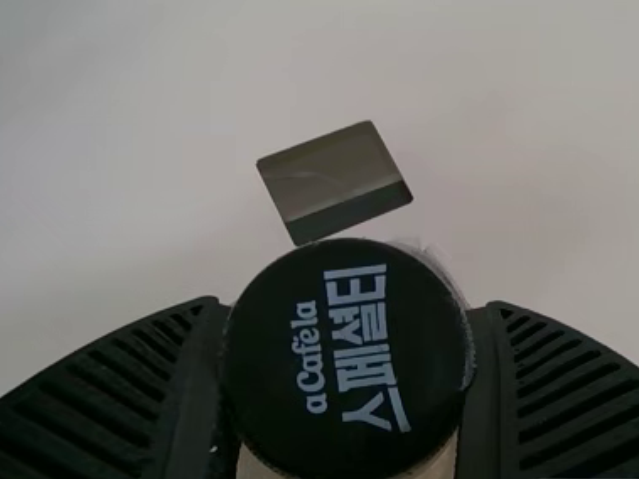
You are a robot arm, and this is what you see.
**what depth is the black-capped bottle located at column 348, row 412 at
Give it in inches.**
around 3.8 inches

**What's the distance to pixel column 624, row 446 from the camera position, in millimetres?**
around 79 millimetres

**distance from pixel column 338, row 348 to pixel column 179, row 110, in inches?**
around 10.2 inches

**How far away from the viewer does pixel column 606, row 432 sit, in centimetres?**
around 8.2 centimetres

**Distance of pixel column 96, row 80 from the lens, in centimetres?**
around 34.7 centimetres

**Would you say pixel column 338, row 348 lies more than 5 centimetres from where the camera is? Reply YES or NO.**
YES

